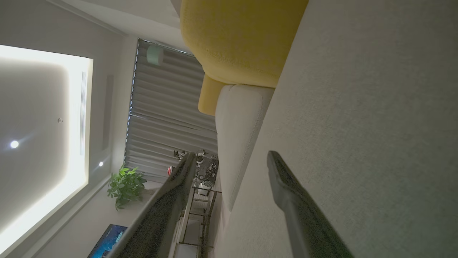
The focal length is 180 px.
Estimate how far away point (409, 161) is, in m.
0.121
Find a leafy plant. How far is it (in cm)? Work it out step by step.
Pixel: (125, 185)
Edges: (110, 196), (143, 175)
Span in pixels = sqrt((143 - 110)**2 + (196 - 175)**2) = 39 px
True span ~ 73.4 cm
Depth = focal length * true span / span in pixels = 180 * 73.4 / 39 = 338.8 cm
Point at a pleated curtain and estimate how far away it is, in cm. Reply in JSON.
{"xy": [168, 118], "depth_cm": 383.3}
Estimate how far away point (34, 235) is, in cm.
230.6
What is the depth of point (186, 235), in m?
2.716
